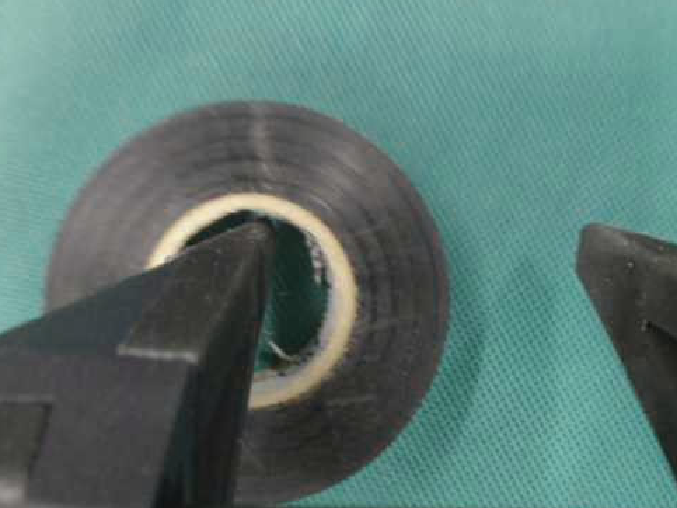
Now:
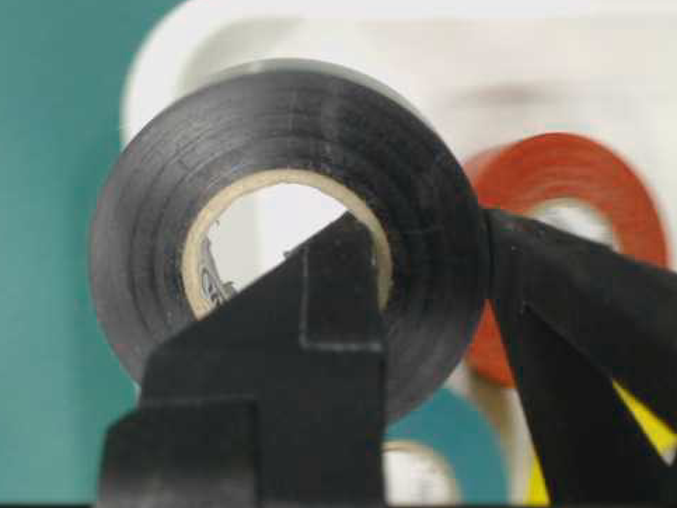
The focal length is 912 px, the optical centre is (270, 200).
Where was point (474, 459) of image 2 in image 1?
out of view
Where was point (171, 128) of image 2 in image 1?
moved
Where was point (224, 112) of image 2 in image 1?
moved
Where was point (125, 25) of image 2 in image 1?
out of view
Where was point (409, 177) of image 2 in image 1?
moved
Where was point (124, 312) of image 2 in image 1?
moved
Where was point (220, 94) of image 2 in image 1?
moved
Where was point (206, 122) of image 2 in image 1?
moved
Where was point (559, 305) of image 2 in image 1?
on the gripper
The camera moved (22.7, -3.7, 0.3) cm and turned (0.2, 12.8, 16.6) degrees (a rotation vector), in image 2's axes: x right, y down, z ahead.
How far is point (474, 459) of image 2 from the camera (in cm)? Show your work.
Match in image 1: out of view, so can't triangulate
Depth by eye ~ 24.2 cm
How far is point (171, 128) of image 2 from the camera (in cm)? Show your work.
Match in image 1: it moved, so can't triangulate
Depth by eye ~ 15.0 cm
